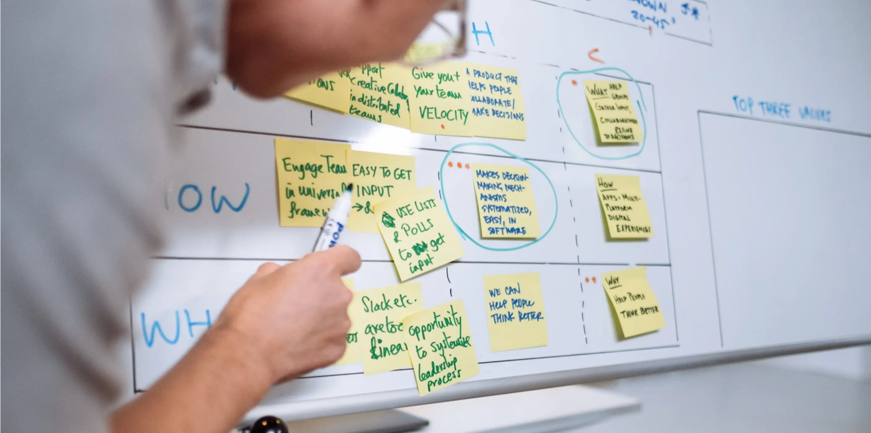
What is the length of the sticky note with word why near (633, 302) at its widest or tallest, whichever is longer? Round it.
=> ~8 cm.
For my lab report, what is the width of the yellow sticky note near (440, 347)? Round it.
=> ~8 cm.
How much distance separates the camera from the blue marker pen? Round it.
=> ~58 cm.
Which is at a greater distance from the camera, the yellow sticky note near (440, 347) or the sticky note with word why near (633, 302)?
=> The sticky note with word why.
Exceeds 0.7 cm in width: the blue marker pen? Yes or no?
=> Yes.
